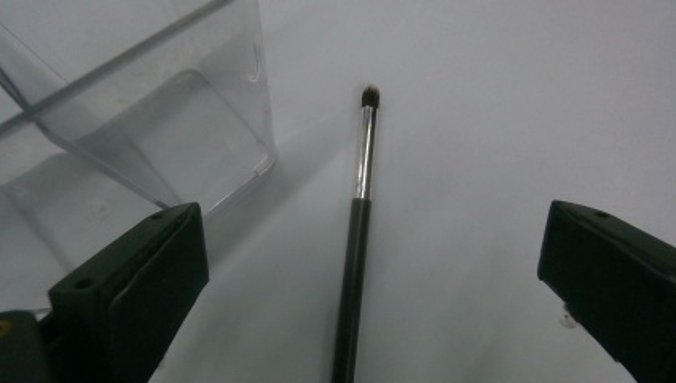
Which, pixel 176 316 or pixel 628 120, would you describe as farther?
pixel 628 120

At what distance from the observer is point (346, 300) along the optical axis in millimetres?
128

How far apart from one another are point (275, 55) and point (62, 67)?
0.283 ft

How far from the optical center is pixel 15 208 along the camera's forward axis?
0.406ft

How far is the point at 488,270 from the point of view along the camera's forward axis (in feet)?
0.467

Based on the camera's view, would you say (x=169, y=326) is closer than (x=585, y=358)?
Yes

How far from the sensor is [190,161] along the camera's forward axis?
0.130 metres

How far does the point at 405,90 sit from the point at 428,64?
0.019m

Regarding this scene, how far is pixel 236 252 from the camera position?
13.1 centimetres

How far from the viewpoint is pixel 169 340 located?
72 mm

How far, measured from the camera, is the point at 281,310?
0.128 meters

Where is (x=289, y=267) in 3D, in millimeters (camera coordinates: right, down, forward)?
(-19, 29, 132)

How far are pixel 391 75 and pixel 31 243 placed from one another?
0.156 m

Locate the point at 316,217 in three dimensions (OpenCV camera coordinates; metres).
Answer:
(-0.009, 0.010, 0.138)

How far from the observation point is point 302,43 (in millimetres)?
158

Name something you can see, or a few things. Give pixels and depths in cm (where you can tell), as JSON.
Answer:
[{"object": "brush", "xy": [357, 232], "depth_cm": 13.4}, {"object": "clear box", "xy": [152, 120]}]

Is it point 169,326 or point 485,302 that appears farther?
point 485,302
